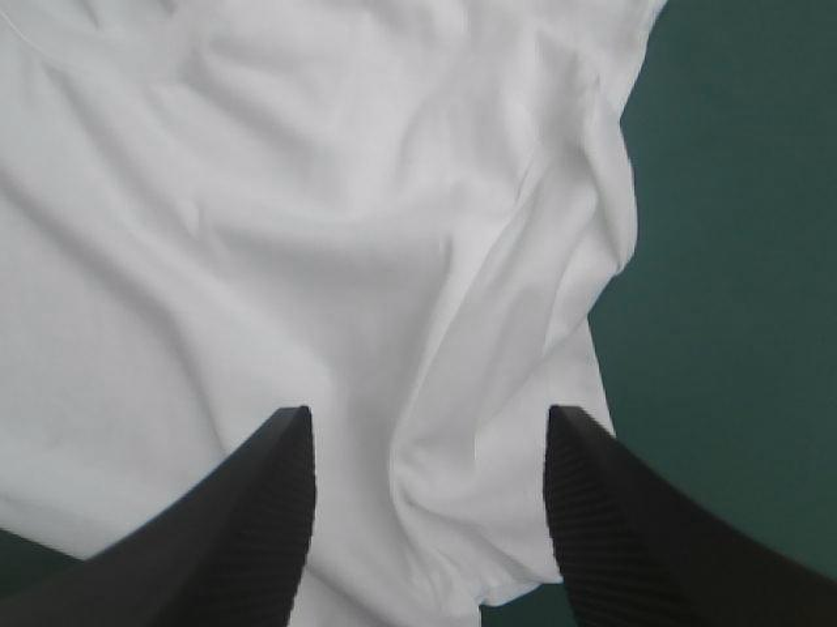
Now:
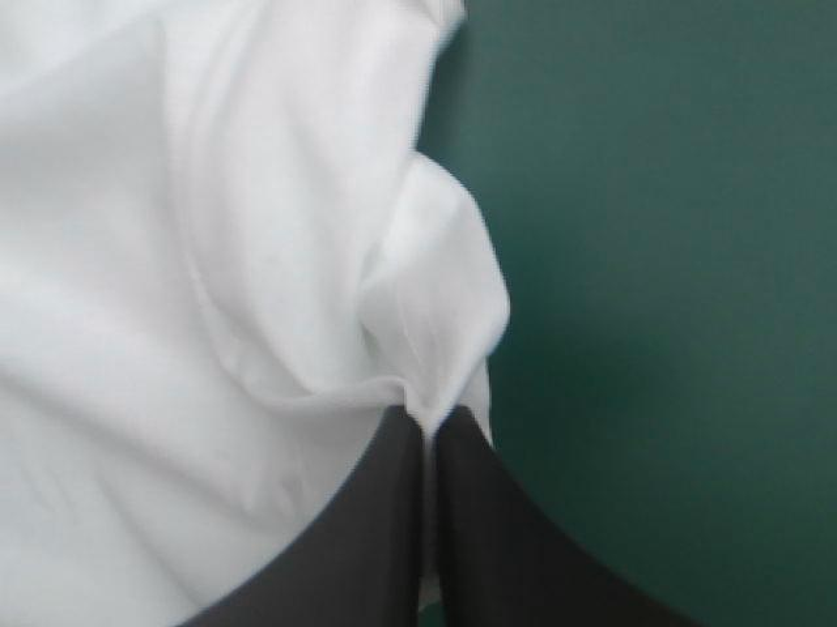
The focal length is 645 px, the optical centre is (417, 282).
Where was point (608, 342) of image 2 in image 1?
[683, 487]
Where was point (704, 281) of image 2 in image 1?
[758, 462]
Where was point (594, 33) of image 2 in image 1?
[716, 281]
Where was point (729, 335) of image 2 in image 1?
[767, 504]
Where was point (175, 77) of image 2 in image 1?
[438, 238]
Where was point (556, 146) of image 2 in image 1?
[675, 346]
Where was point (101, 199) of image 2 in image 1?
[362, 299]
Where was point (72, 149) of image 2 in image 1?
[355, 264]
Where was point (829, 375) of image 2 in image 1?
[829, 549]
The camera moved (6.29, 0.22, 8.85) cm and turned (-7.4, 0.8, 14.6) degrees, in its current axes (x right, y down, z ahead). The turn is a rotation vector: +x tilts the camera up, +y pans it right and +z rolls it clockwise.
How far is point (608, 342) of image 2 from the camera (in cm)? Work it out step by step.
Match in image 1: (683, 487)
Lens distortion: small
Corrected for the turn = (683, 487) rotated by (7.4, -0.8, -14.6) degrees = (697, 329)
Shift in x = 697 - 608 = 89 px
Pixels from centre = 697 - 417 = 280 px
Depth = (focal length · move right - pixels from centre · move ahead) / shift = (645 · 6.29 - 280 · 8.85) / 89 = (4057.05 - 2478) / 89 = 1579.05 / 89 = 17.7 cm
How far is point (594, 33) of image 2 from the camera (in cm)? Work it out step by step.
Match in image 1: (716, 281)
Lens distortion: small
Corrected for the turn = (716, 281) rotated by (7.4, -0.8, -14.6) degrees = (689, 123)
Shift in x = 689 - 594 = 95 px
Pixels from centre = 689 - 417 = 272 px
Depth = (focal length · move right - pixels from centre · move ahead) / shift = (645 · 6.29 - 272 · 8.85) / 95 = (4057.05 - 2407.2) / 95 = 1649.85 / 95 = 17.4 cm
